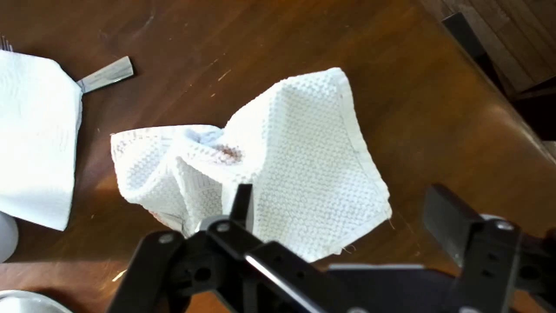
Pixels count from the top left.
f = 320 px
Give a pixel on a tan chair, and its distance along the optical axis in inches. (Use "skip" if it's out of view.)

skip

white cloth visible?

yes

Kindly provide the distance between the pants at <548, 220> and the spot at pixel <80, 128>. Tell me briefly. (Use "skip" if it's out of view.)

skip

